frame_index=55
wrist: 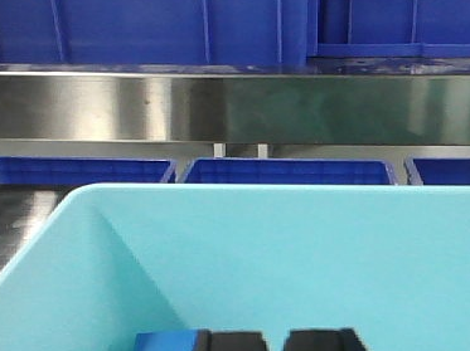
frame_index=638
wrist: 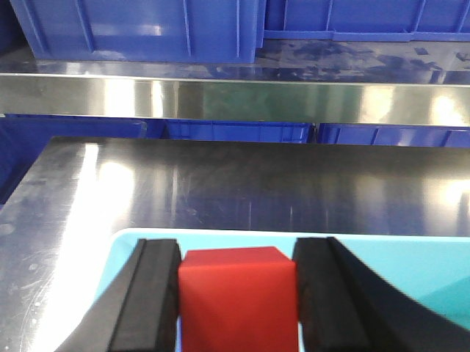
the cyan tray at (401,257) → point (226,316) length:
22.9 cm
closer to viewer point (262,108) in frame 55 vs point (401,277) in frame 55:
point (401,277) in frame 55
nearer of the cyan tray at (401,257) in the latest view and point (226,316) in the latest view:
point (226,316) in the latest view
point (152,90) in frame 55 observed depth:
52.9 cm
